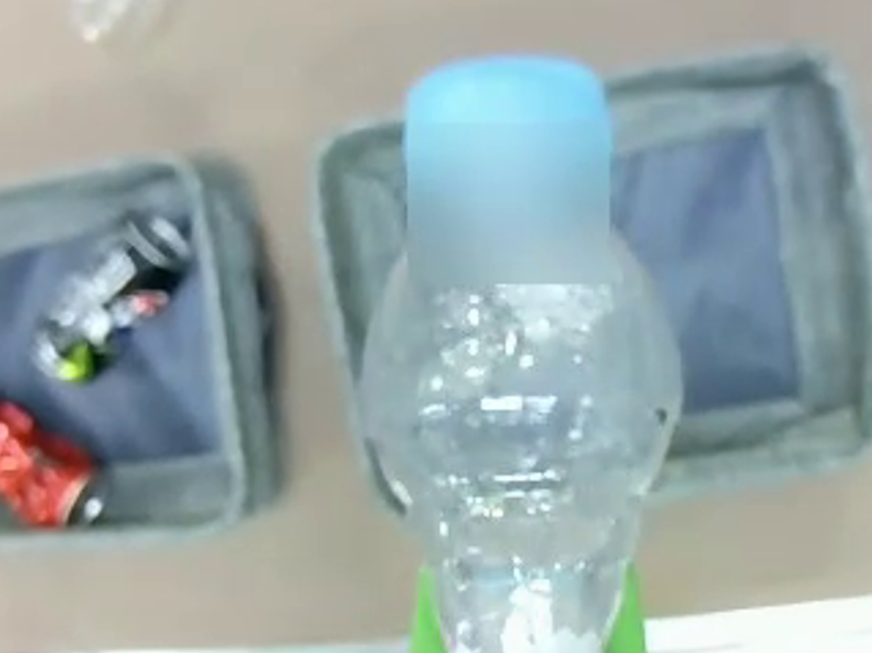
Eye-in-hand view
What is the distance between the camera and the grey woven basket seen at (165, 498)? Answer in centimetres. approx. 63.4 cm
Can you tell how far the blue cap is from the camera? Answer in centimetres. approx. 12.1 cm
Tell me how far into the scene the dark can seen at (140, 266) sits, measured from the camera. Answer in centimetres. approx. 57.7 cm
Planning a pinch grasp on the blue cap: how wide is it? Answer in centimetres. approx. 2.6 cm
